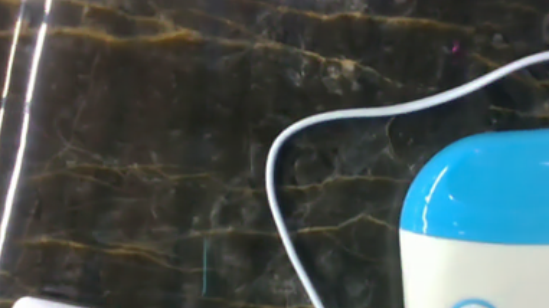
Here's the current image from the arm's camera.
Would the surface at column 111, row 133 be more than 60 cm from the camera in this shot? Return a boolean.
False
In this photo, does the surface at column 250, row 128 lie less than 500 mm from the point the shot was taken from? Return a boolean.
True
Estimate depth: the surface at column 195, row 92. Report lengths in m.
0.322
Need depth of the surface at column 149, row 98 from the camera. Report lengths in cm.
32.3
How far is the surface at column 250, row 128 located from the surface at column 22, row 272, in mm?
128
